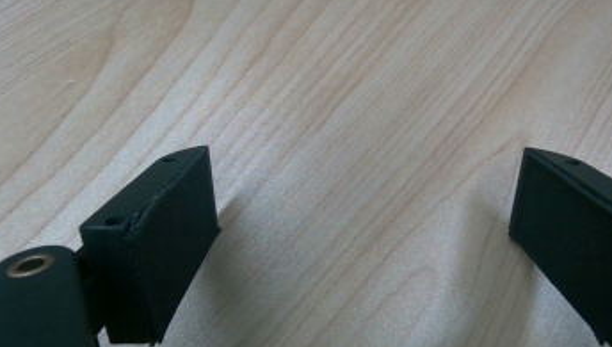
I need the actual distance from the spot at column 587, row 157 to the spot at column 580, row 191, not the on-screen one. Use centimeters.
Around 5.2 cm

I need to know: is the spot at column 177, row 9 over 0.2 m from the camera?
No

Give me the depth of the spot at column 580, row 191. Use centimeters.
Around 6.7 cm

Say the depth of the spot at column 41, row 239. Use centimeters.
Around 10.7 cm

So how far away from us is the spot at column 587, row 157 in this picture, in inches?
Around 4.2 in

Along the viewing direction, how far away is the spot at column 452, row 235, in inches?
Around 3.9 in

